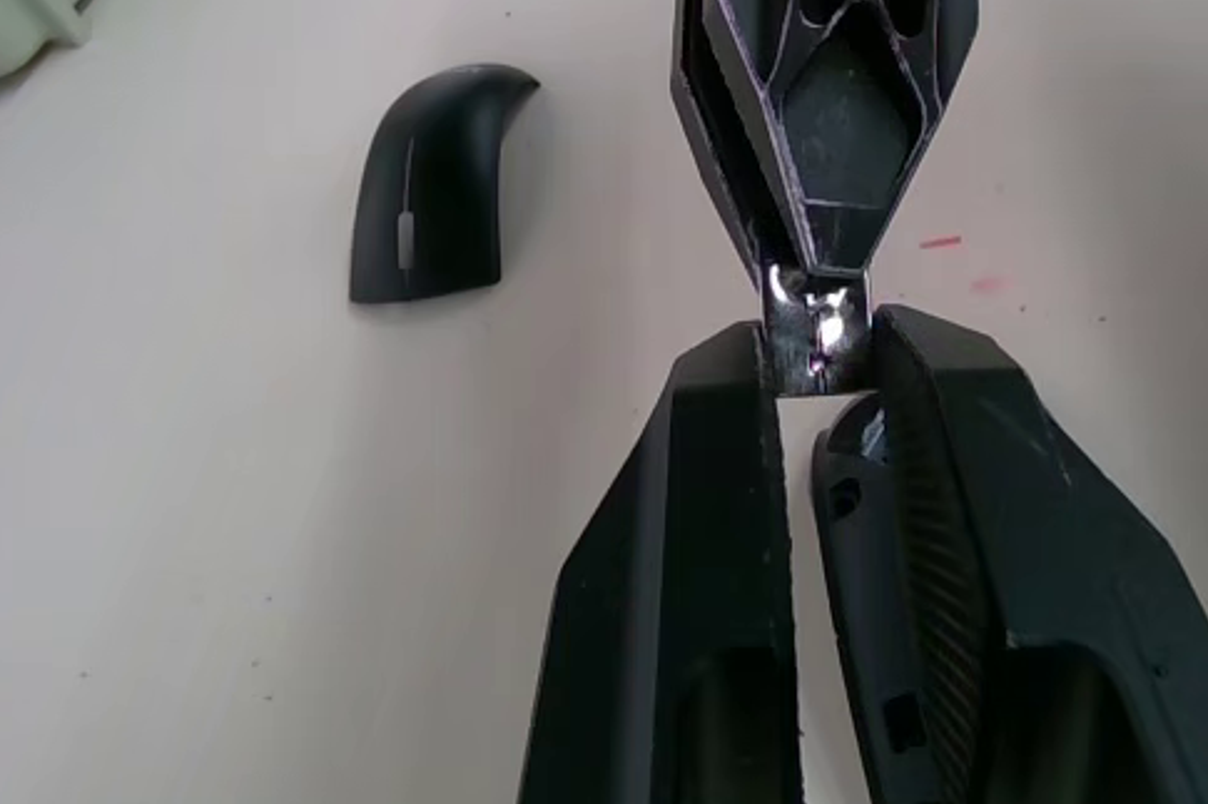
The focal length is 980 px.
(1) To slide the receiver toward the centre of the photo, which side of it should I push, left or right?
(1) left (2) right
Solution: 2
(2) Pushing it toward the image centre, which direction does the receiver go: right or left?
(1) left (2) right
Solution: 1
